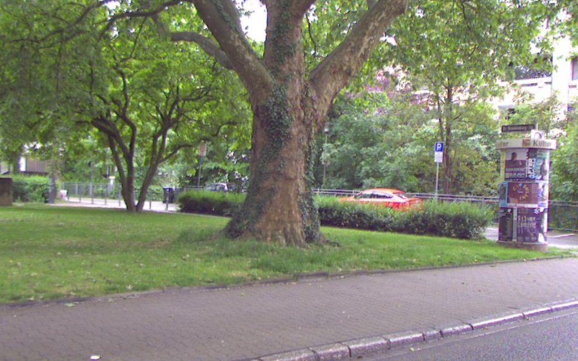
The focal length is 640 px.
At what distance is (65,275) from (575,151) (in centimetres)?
2312

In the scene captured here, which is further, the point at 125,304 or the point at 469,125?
the point at 469,125

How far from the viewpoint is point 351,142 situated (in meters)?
34.8

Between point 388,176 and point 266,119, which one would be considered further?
point 388,176

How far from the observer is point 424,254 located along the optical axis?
1268 centimetres

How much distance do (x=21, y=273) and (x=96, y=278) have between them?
3.22 ft

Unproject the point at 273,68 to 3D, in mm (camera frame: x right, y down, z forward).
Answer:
(-314, -2053, 12328)

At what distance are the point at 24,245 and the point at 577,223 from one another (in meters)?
24.5

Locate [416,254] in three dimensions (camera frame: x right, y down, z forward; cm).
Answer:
(249, 141, 1269)

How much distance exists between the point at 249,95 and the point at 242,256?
4191 millimetres

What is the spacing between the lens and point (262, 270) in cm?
979

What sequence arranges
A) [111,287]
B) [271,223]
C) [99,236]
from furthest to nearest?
[99,236] → [271,223] → [111,287]

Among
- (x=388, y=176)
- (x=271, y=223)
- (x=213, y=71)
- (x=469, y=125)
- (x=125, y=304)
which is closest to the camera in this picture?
(x=125, y=304)

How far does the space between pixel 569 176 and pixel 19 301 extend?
80.0 feet

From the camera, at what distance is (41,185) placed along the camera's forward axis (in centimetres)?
3307

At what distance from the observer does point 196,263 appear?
9843mm

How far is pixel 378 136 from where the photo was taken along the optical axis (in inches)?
1551

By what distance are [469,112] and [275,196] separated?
23.6 metres

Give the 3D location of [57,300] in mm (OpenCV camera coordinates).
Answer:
(-2712, 1345, 7348)

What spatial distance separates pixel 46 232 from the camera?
1445 cm

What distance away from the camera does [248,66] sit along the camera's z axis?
38.4ft

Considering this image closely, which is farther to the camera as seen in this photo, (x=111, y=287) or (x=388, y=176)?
(x=388, y=176)

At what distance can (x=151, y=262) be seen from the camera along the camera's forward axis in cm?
998
